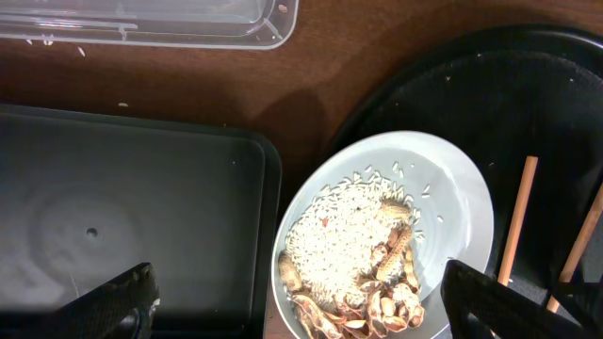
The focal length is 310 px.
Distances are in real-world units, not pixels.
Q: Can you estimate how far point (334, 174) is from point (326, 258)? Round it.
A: 7 centimetres
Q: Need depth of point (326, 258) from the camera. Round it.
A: 23 centimetres
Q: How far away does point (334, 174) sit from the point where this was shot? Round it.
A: 22 centimetres
